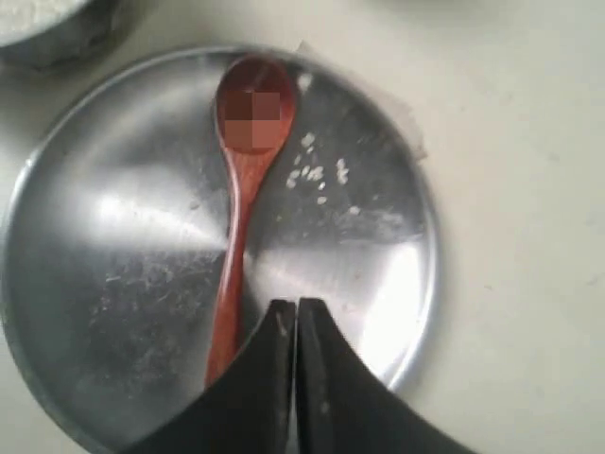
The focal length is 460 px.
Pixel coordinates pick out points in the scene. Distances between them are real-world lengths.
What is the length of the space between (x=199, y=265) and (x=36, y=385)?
0.268 ft

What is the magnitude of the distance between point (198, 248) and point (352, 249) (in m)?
0.08

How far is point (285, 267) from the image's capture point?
0.23 metres

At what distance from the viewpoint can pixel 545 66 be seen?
27.6cm

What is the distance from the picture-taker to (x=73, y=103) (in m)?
0.22

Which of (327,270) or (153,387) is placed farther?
(327,270)

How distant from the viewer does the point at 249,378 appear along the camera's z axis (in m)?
0.08

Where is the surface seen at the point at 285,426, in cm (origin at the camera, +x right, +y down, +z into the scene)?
(-0.2, 3.1, 6.7)

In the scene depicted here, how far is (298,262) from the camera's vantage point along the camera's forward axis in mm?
232

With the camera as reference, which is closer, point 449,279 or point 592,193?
point 449,279

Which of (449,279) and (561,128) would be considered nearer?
(449,279)

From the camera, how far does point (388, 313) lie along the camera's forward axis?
22.9cm

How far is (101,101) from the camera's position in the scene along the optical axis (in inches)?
8.77

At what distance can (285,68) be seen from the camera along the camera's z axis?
23.8 cm

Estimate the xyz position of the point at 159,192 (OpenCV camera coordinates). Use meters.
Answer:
(-0.069, -0.008, 0.229)

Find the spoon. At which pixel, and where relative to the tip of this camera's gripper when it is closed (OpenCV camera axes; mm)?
(238, 189), offset (-30, -41, 109)

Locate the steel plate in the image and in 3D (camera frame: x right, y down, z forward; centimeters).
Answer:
(114, 274), at (-8.7, 3.1, 21.9)

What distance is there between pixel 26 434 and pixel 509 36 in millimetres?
321

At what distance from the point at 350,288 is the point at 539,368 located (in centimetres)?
10.6
